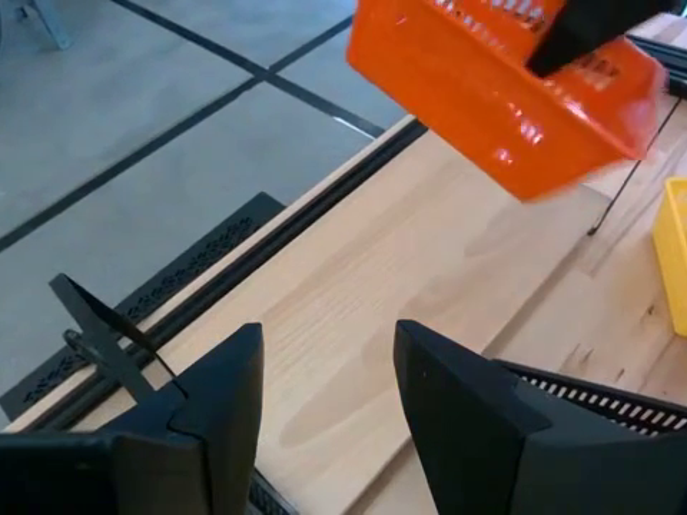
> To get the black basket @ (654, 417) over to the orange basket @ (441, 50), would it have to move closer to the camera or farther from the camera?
closer
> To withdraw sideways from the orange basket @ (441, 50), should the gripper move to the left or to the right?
left
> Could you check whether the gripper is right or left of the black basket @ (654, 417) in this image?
left
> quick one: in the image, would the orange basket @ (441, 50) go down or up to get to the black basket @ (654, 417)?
down
